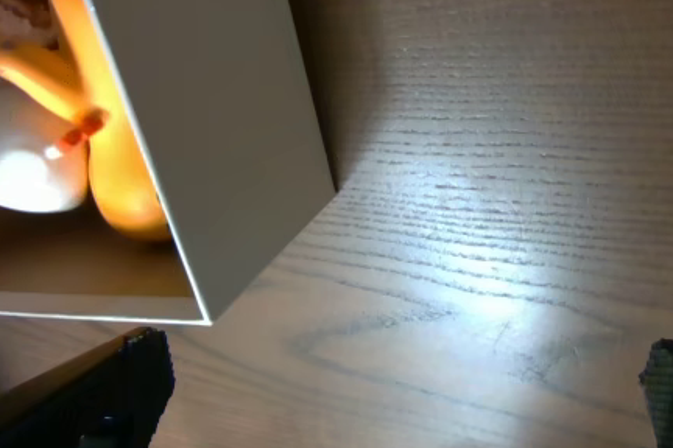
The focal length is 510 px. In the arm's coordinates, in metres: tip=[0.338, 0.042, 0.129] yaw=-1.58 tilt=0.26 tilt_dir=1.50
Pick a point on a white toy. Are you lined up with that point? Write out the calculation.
White toy: at (5, 167)
Going straight down, the gripper lands at: (490, 143)
Gap right in the image ≈ -0.177 m
Gap up in the image ≈ -0.001 m
Image right, in the arm's axes = (cos(yaw), sin(yaw)) = (cos(-1.58), sin(-1.58)) = (-0.009, -1.000)
Image up, in the arm's axes = (-sin(yaw), cos(yaw)) = (1.000, -0.009)
Move = gap right × image right + gap up × image up = -0.177 × (-0.009, -1.000) + (-0.001) × (1.000, -0.009) = (0.001, 0.177) m
New position = tip + move = (0.338, 0.042) + (0.001, 0.177) = (0.339, 0.219) m
Length of the move = √(0.001² + 0.177²) = 0.177 m
Lined up (within 0.02 m)? 0.177 ≥ 0.02, so no
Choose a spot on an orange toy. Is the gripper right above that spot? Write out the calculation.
Orange toy: at (67, 77)
Going straight down, the gripper lands at: (490, 143)
Gap right in the image ≈ -0.152 m
Gap up in the image ≈ 0.033 m
Image right, in the arm's axes = (cos(yaw), sin(yaw)) = (cos(-1.58), sin(-1.58)) = (-0.009, -1.000)
Image up, in the arm's axes = (-sin(yaw), cos(yaw)) = (1.000, -0.009)
Move = gap right × image right + gap up × image up = -0.152 × (-0.009, -1.000) + 0.033 × (1.000, -0.009) = (0.034, 0.152) m
New position = tip + move = (0.338, 0.042) + (0.034, 0.152) = (0.372, 0.194) m
Length of the move = √(0.034² + 0.152²) = 0.156 m
Lined up (within 0.02 m)? 0.156 ≥ 0.02, so no
